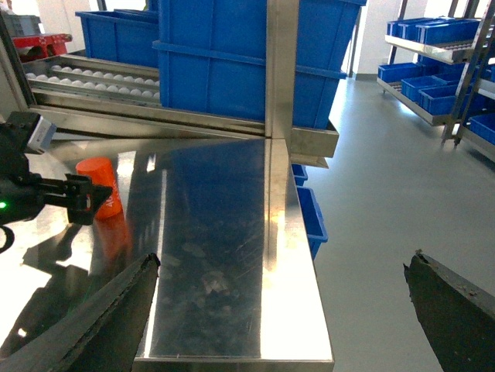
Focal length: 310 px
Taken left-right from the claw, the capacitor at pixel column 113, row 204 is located twenty-three centimetres to the left.
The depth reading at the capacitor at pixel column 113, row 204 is forty-seven centimetres.
